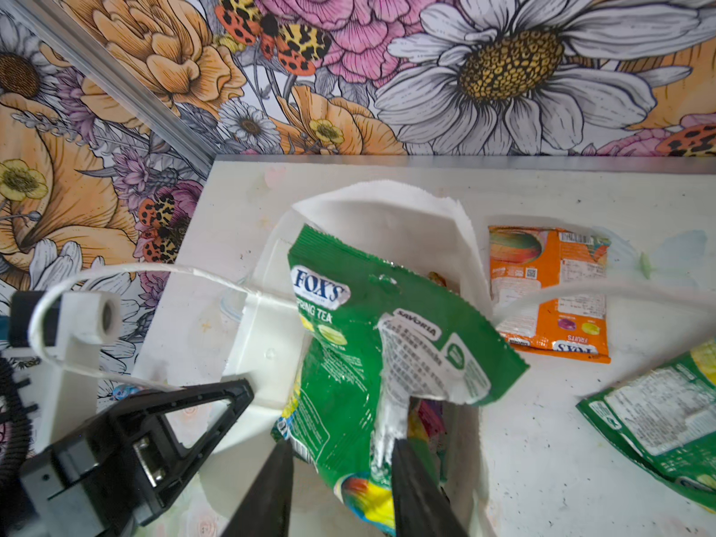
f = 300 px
Suppose the photo is turned upside down. Does the orange packet located at x=547, y=287 end up nearer the bottom than the green packet located at x=338, y=372?
(1) yes
(2) no
(1) yes

Suppose the orange packet located at x=547, y=287 and the green packet located at x=338, y=372 were aligned directly in front of the lens, one behind the other. Which would be hidden, the orange packet located at x=547, y=287 or the green packet located at x=338, y=372?
(1) the green packet
(2) the orange packet
(2) the orange packet

Judging by the camera image, is 'the gripper is not to the right of the orange packet located at x=547, y=287' false or true?
(1) true
(2) false
(1) true

If a scanner swept across the photo starting from its left edge, which would it reach first, the green packet located at x=338, y=372 or the orange packet located at x=547, y=287?
(1) the green packet
(2) the orange packet
(1) the green packet

Which is safer from a crop that removes the bottom part of the photo, the orange packet located at x=547, y=287 or the green packet located at x=338, y=372?
(1) the green packet
(2) the orange packet
(2) the orange packet

